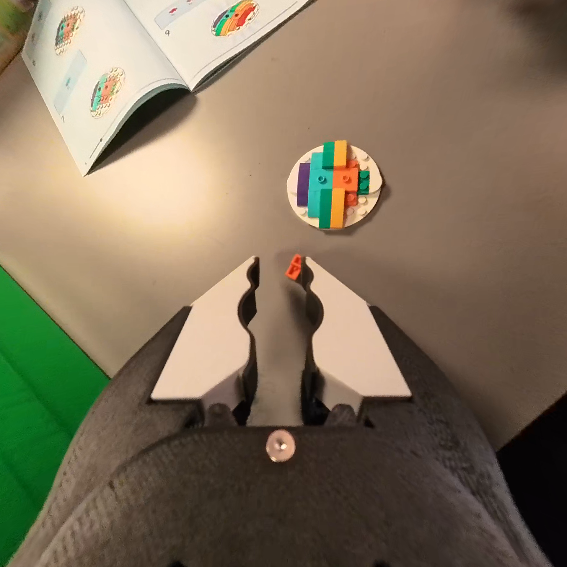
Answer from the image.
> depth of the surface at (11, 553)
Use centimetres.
approximately 8 centimetres
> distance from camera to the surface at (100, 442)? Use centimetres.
approximately 5 centimetres
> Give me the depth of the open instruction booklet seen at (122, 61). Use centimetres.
approximately 19 centimetres
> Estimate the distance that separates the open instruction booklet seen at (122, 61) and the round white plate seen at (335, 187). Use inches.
approximately 8 inches
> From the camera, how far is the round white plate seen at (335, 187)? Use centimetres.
approximately 16 centimetres
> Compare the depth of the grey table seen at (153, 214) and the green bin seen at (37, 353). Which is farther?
the grey table
